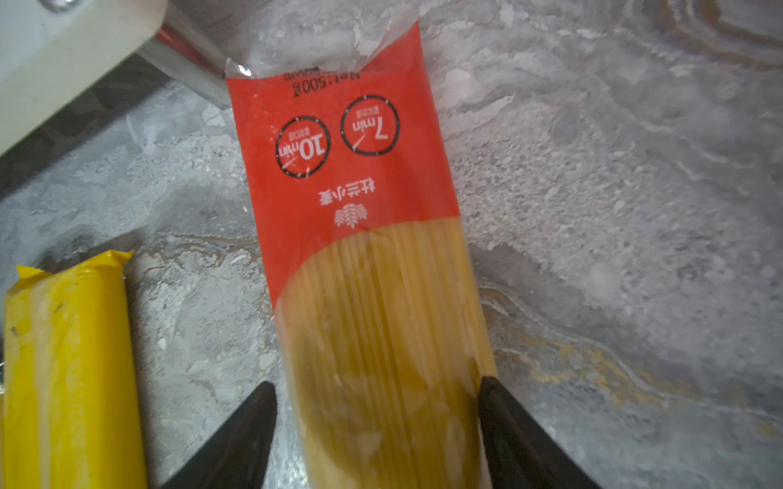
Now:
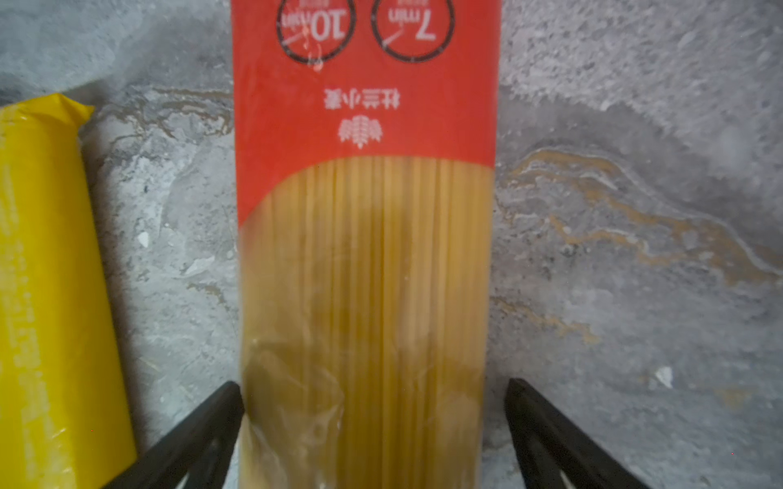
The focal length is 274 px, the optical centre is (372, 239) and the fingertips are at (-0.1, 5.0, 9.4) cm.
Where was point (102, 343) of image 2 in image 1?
[129, 427]
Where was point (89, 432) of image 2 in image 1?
out of view
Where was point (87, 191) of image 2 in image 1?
[126, 309]
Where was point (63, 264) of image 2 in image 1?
[106, 370]
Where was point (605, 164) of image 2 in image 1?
[496, 293]
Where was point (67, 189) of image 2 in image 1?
[112, 314]
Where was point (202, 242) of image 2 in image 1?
[200, 347]
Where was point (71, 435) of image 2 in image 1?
out of view
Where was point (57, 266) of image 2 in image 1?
[102, 371]
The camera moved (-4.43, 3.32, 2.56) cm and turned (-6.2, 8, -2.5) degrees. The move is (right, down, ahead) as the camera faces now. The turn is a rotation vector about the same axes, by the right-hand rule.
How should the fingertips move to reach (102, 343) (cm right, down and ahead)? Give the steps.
Same point in image 1: (129, 427)
Lens distortion: small, but non-square pixels can throw off triangulation
Estimated depth ≈ 10.7 cm
Right of the camera ≈ -10.6 cm
Down from the camera ≈ 3.8 cm
From the fingertips = (right, down, depth) - fingertips = (-10.6, 3.8, 10.7) - (-0.1, 5.0, 9.4) = (-10.5, -1.2, 1.3) cm
If I closed now, would that point be between the fingertips? no
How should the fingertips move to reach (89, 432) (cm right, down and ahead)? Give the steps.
Same point in image 1: out of view, so can't triangulate
Estimated depth ≈ 10.2 cm
Right of the camera ≈ -10.6 cm
Down from the camera ≈ 6.8 cm
From the fingertips = (right, down, depth) - fingertips = (-10.6, 6.8, 10.2) - (-0.1, 5.0, 9.4) = (-10.5, 1.8, 0.8) cm
If I closed now, would that point be between the fingertips? no
